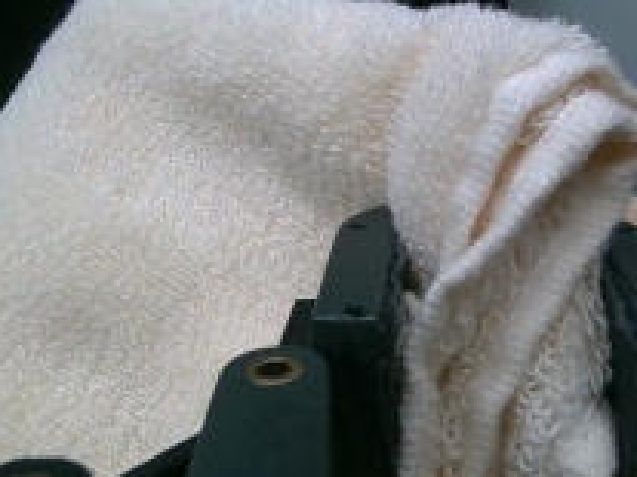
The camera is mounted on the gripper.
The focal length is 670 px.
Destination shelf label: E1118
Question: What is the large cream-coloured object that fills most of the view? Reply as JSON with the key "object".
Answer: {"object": "towel"}

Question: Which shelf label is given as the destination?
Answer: E1118

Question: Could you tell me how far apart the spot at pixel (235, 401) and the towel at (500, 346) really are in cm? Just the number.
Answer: 3.4

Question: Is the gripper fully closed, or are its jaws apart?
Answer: The gripper's jaws are apart, with material bunched between them.

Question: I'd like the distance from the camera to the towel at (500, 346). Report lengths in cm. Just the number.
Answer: 8.1

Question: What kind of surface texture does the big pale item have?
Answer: fluffy, looped pile

